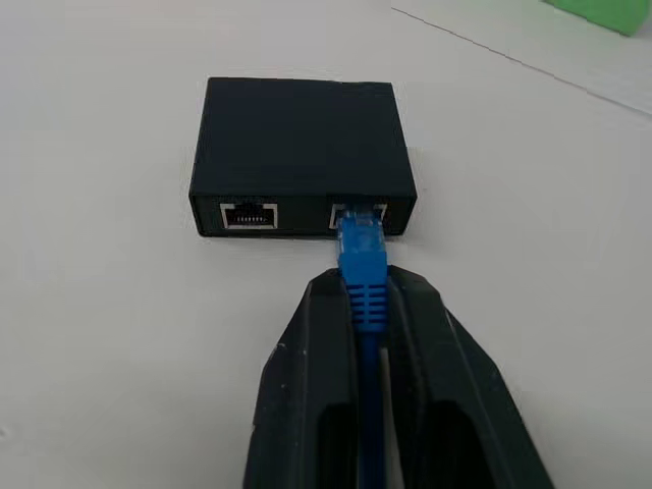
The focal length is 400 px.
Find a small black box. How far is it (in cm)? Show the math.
Location: (300, 152)
Endpoints: (195, 156), (409, 159)
Apparent size = sqrt((409 - 195)^2 + (159 - 156)^2) = 214 px
Real size ≈ 5.8 cm
Depth = focal length * real size / apparent size = 400 * 5.8 / 214 = 10.8 cm
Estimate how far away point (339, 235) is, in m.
0.107
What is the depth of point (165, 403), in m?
0.092
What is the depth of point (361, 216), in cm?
10.9
